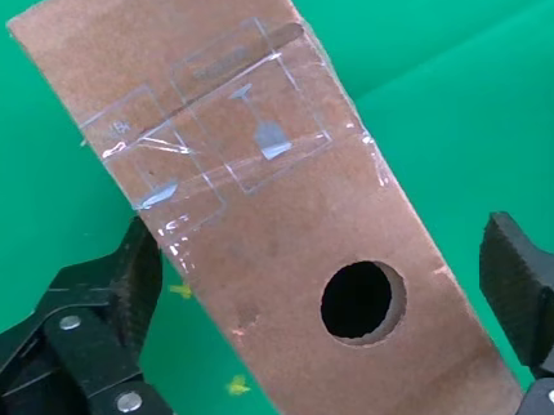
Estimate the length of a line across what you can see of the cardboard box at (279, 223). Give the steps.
Physical span ≈ 4.9 cm
Endpoints: (187, 280), (384, 161)
Apparent span = √((384 - 187)² + (280 - 161)²) = 230 px
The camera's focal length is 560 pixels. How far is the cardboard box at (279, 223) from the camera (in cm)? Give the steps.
Depth = focal length · physical span / apparent span = 560 · 4.9 / 230 = 11.9 cm
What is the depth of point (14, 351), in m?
0.105
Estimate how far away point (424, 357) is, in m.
0.129
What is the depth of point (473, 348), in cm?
13.0
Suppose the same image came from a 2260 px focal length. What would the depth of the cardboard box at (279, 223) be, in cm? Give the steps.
Depth = focal length · physical span / apparent span = 2260 · 4.9 / 230 = 48.1 cm
